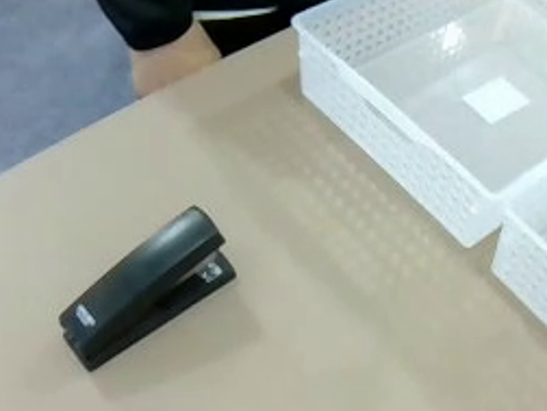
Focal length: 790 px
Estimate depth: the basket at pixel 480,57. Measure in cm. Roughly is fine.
Approximately 66 cm.
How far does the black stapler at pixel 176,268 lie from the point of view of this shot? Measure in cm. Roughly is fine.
48 cm, roughly.
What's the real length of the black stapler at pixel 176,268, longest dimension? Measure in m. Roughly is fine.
Best guess, 0.11 m.
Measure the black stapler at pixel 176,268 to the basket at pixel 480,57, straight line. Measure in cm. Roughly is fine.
I get 36 cm.
